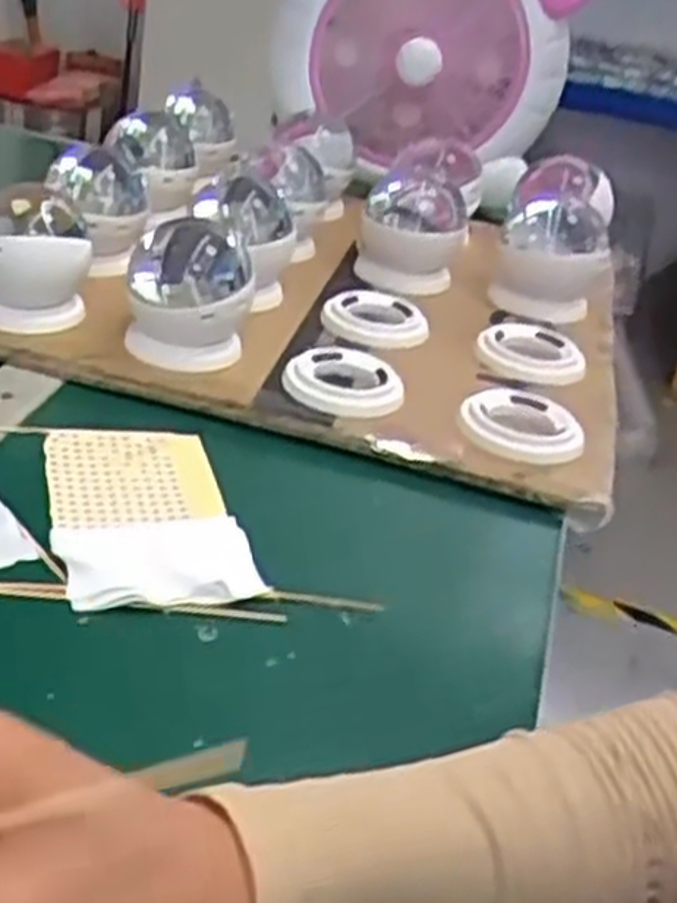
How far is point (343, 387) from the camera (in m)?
0.666
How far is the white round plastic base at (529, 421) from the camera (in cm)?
64.9
